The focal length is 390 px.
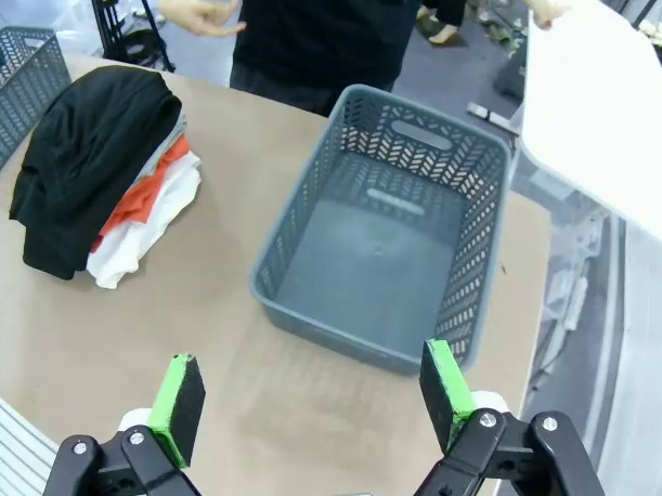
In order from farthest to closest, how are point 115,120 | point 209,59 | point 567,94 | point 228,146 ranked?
point 209,59 > point 567,94 > point 228,146 > point 115,120

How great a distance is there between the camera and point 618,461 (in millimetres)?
1055

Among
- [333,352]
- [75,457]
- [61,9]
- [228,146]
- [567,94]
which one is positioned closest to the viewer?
[75,457]

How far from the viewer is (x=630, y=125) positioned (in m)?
0.743

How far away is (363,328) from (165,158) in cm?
31.9

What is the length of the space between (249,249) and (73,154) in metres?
0.250

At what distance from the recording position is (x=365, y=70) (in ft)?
2.356

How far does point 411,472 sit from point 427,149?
41.5 cm

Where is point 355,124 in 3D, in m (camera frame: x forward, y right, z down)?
(0.519, 0.034, -0.169)

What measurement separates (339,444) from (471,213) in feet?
1.114

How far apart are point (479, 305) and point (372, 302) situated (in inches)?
5.93

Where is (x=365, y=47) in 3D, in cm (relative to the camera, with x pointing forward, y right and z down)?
(65.1, 6.3, -36.5)

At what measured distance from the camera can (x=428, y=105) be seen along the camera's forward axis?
1842 millimetres

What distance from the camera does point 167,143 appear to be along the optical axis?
0.424m

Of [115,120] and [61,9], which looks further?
[61,9]

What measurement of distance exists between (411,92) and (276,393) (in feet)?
5.864

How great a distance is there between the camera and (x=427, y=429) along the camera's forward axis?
1.400ft

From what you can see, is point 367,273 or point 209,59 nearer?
point 367,273

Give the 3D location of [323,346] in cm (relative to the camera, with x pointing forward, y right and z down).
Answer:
(44.8, -0.9, 11.4)

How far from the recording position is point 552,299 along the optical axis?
1.405 meters

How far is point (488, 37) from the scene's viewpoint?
2204 mm

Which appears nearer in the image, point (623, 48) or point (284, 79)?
point (284, 79)

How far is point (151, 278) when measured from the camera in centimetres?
46.8
